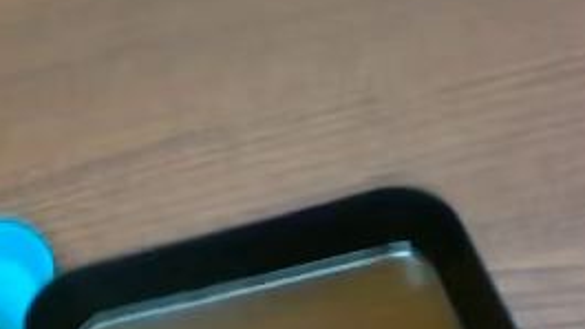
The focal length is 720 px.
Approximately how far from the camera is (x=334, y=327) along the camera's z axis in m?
0.321

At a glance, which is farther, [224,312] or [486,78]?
[486,78]

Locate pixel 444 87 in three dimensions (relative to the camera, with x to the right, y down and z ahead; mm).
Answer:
(81, -43, 416)

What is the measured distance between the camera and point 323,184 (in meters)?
0.381

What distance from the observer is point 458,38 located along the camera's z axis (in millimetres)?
441

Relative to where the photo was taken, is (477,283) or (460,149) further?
(460,149)

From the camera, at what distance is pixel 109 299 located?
12.78 inches

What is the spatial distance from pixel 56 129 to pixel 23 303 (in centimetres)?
13.1

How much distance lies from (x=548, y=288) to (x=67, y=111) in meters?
0.291

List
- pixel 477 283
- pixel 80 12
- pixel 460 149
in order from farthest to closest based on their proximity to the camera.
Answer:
1. pixel 80 12
2. pixel 460 149
3. pixel 477 283

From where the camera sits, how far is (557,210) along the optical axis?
353 mm

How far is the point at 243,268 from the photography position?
1.081 ft

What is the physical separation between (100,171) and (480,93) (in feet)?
0.701

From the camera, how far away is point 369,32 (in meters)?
0.456

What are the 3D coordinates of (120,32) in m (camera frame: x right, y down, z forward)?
(-0.122, -0.095, 0.496)

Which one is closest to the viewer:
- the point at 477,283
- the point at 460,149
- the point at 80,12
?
the point at 477,283

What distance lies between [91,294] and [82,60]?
8.50 inches

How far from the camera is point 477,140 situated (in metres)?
0.387

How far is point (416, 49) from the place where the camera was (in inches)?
17.32

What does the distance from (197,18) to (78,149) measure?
0.132 metres

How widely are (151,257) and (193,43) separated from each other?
0.204 meters

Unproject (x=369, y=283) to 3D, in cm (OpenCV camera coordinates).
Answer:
(3.3, 5.3, 33.3)

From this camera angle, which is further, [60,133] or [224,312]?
[60,133]
